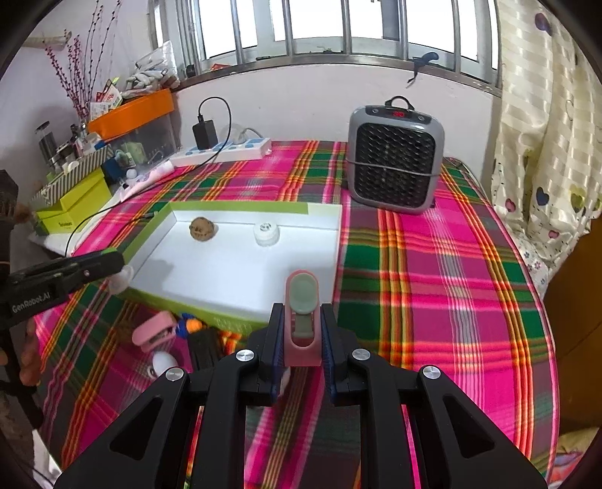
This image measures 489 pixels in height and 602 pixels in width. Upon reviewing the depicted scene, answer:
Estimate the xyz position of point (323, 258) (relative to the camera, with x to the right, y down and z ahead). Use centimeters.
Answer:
(2.4, 0.7, 23.7)

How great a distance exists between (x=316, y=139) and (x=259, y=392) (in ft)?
1.978

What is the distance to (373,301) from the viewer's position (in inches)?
7.75

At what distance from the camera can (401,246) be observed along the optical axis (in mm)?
240

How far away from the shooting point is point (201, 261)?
0.248 m

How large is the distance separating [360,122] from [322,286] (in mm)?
185

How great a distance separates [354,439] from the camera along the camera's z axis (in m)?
0.116

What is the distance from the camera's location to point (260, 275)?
227mm

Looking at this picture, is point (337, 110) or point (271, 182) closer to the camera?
point (271, 182)

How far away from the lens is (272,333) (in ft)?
0.300

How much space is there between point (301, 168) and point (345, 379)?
0.382 m

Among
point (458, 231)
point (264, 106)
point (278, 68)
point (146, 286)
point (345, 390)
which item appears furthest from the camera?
point (264, 106)

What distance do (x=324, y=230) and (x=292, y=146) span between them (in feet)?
1.017

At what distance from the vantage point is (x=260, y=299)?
0.680ft

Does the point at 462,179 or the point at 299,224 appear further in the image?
the point at 462,179

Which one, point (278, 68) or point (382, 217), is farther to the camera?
point (278, 68)

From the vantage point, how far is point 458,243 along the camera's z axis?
238 mm

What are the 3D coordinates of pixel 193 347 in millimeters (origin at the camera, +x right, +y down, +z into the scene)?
(-83, 75, 156)

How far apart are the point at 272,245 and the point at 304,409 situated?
171mm

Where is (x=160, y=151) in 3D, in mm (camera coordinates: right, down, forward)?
(-413, -299, 546)

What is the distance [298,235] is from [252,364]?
0.199m

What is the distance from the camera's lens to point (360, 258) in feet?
0.772

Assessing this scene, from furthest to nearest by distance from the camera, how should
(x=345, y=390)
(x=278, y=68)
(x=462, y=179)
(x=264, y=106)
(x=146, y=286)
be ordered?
(x=264, y=106)
(x=278, y=68)
(x=462, y=179)
(x=146, y=286)
(x=345, y=390)
